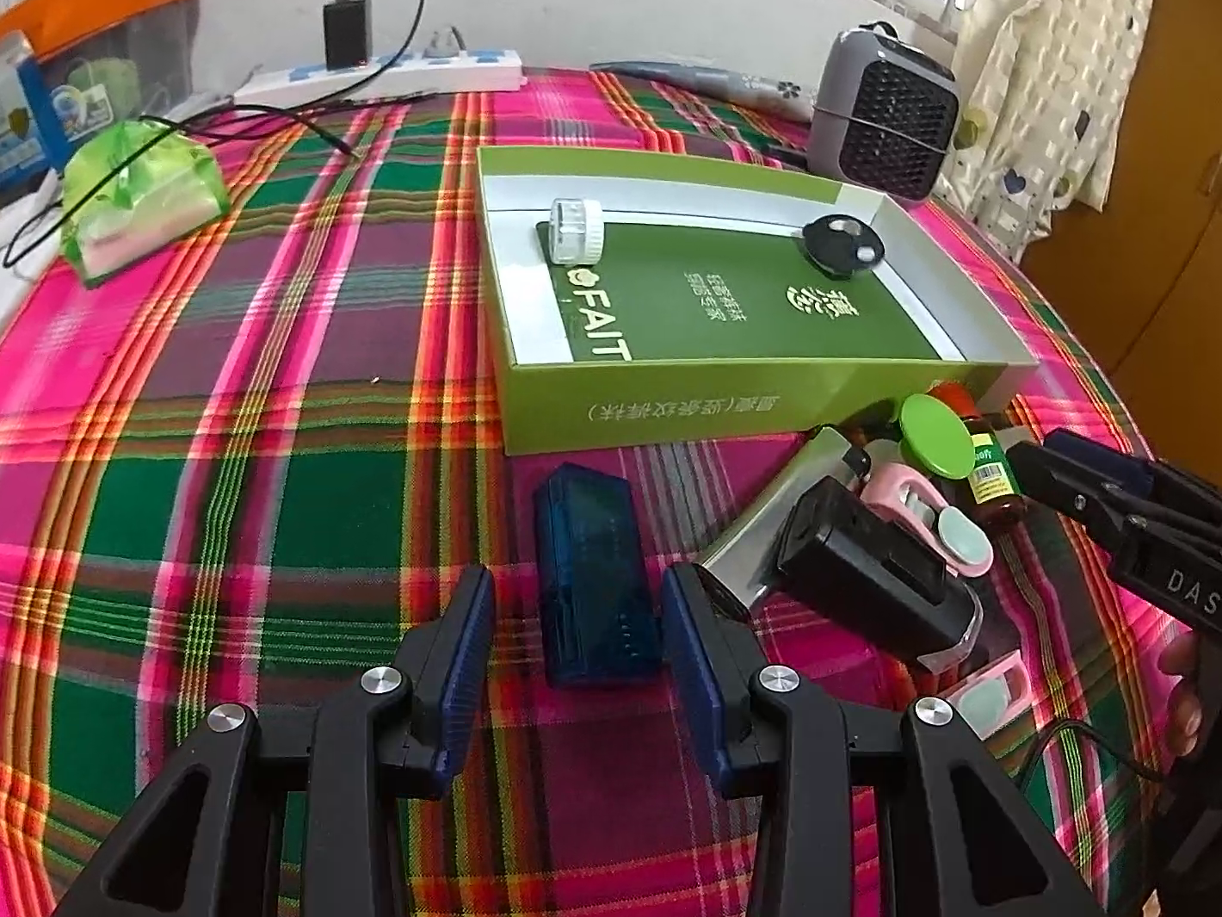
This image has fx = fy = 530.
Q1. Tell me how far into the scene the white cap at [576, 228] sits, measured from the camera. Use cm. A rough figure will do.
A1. About 19 centimetres.

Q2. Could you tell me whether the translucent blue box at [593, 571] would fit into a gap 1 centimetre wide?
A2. no

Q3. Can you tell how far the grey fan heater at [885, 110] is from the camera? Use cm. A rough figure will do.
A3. Its depth is about 27 centimetres.

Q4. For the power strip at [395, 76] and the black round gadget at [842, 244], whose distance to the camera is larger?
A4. The farther one is the power strip.

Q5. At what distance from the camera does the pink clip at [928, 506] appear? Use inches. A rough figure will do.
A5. Maybe 5 inches.

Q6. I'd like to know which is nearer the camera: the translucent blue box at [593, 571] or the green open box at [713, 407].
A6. The translucent blue box is closer to the camera.

